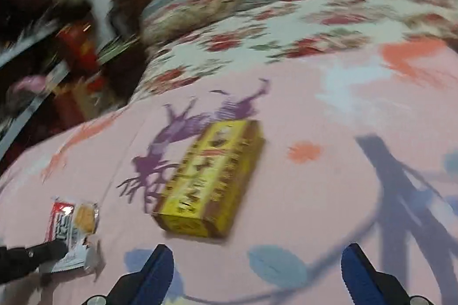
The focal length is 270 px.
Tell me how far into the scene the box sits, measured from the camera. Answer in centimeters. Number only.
21.1
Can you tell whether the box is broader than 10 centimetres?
no
